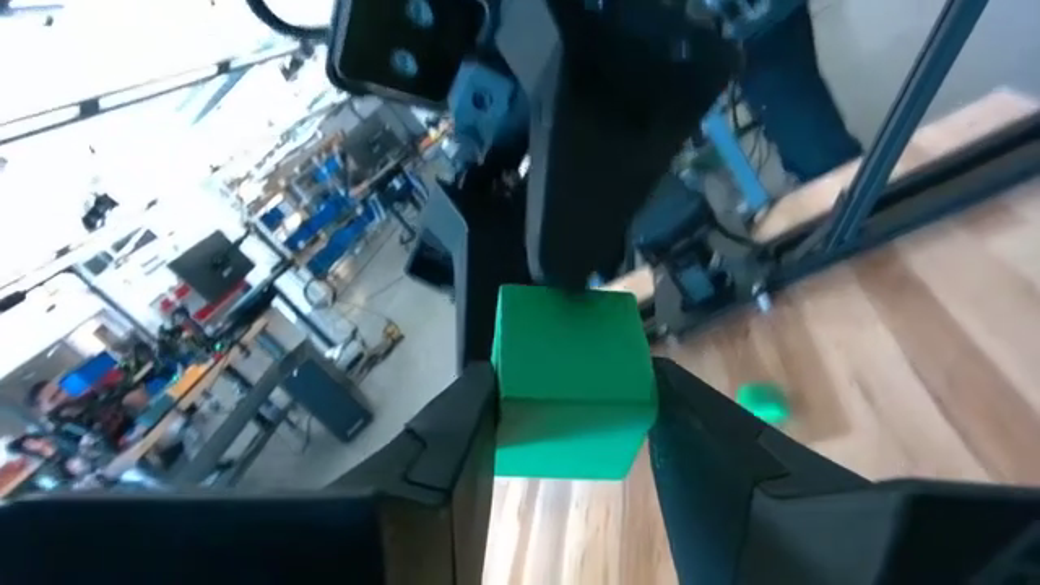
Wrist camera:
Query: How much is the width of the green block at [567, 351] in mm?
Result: 28
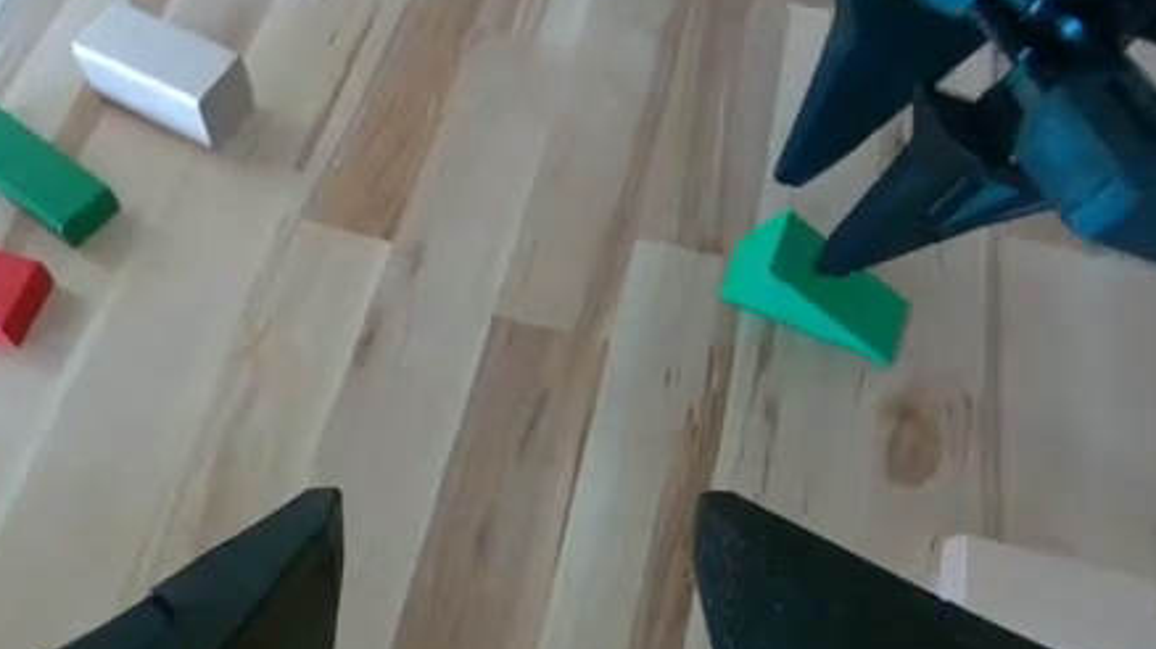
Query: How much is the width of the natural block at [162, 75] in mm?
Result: 38
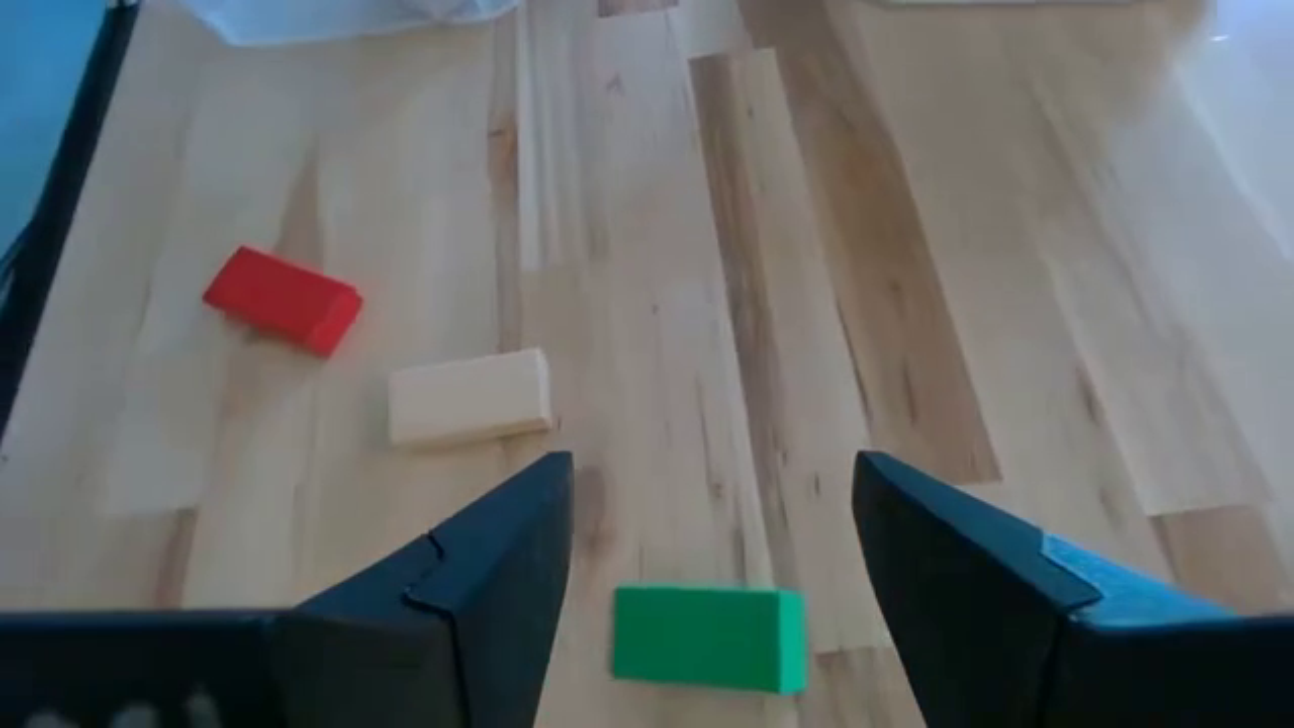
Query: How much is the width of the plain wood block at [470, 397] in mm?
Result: 33
